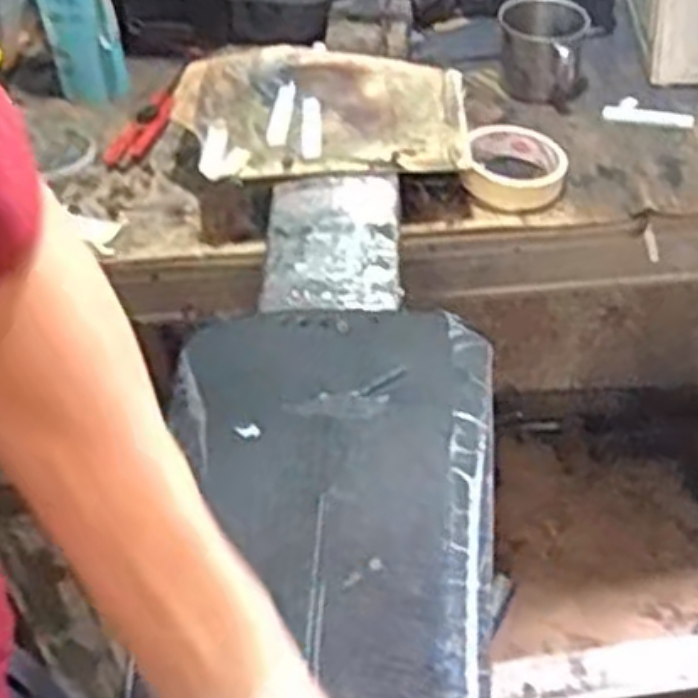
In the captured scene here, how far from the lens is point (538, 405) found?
1782 mm

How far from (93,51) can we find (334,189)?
0.343 meters

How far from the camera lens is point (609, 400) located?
176.0 cm

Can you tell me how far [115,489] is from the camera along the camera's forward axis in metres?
0.447

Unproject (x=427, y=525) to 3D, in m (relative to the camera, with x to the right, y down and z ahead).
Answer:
(0.044, 0.097, 0.596)

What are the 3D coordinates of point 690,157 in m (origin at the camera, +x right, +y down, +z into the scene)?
(0.307, -0.172, 0.926)

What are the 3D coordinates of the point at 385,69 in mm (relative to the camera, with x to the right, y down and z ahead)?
(32, -248, 940)

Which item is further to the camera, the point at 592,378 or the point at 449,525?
the point at 592,378

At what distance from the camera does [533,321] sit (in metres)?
1.651

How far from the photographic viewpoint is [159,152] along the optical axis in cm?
98.9

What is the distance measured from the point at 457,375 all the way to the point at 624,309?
108.4cm

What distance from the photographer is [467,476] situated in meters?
0.624

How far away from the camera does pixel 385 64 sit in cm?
94.9

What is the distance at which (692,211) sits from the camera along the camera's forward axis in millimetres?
870

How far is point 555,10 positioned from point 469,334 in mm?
429

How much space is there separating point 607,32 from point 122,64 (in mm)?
496

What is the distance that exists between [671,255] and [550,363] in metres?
0.832

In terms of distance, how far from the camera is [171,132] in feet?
3.268

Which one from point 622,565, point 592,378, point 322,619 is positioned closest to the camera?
point 322,619

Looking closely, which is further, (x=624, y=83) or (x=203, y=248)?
(x=624, y=83)

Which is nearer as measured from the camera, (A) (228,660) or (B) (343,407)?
(A) (228,660)

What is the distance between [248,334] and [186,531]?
286 millimetres

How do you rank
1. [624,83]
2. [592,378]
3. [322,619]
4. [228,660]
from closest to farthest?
[228,660] < [322,619] < [624,83] < [592,378]
